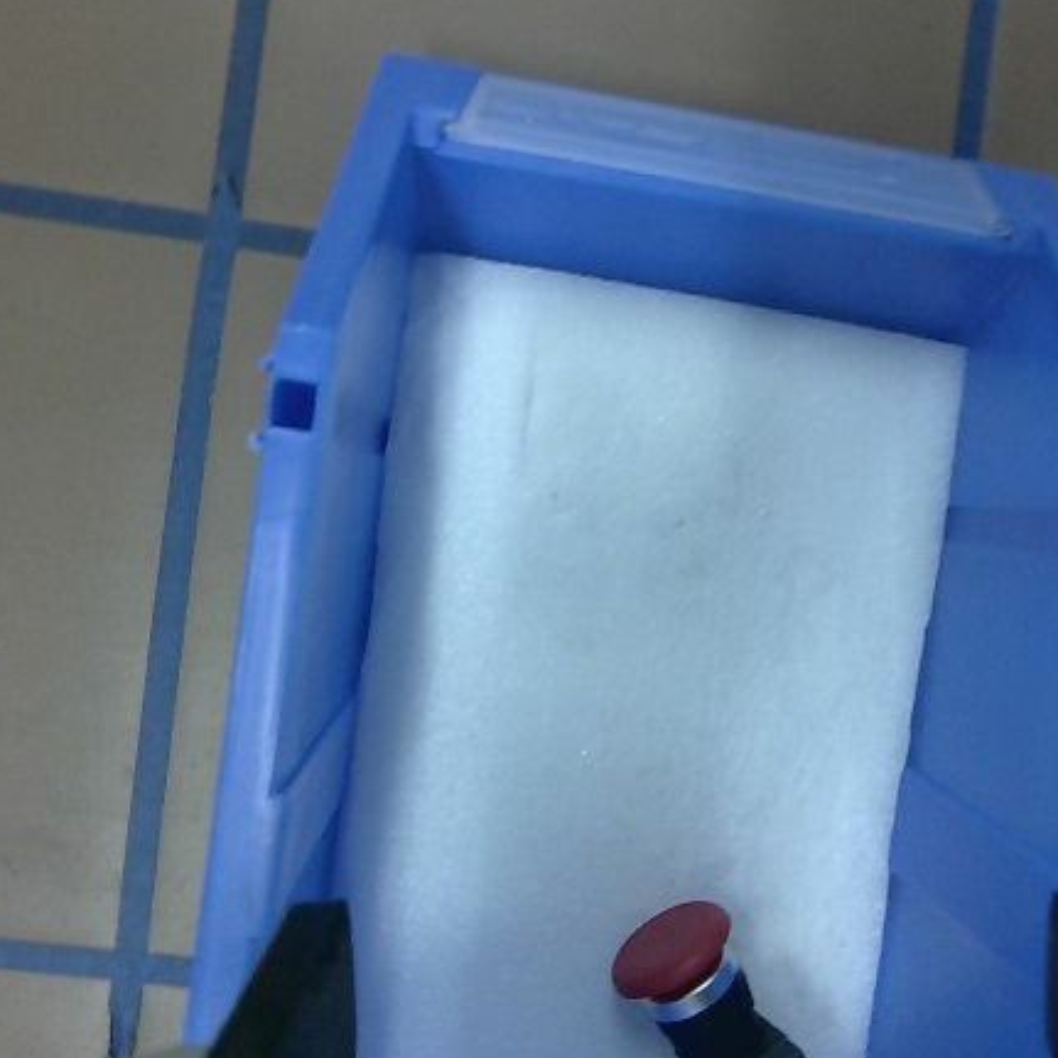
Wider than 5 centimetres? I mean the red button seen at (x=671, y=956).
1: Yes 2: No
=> 2
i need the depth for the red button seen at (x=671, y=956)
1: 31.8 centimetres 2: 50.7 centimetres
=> 1
